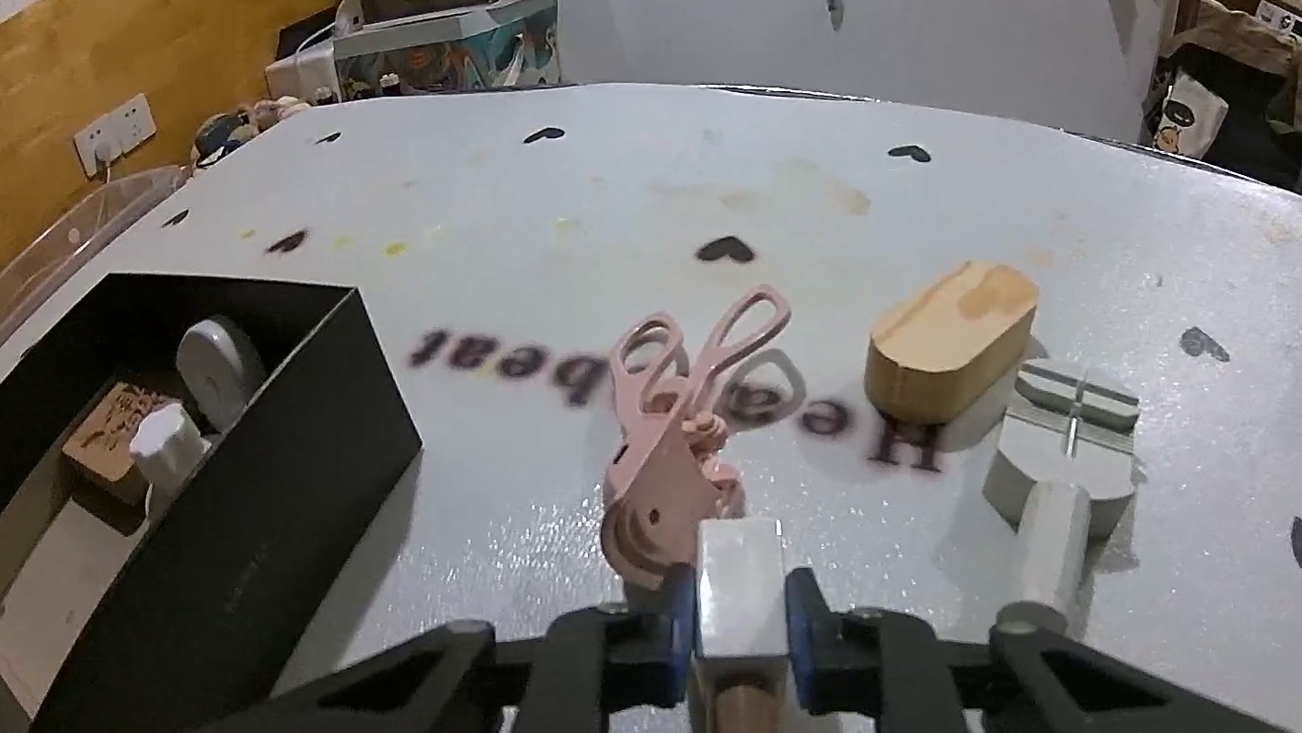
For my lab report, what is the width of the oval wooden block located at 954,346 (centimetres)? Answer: 4.4 cm
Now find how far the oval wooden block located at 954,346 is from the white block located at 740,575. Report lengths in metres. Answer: 0.125 m
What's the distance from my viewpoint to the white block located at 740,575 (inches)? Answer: 5.5 in
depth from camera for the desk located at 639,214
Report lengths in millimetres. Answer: 348 mm
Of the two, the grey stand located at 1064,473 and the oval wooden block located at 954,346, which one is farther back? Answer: The oval wooden block
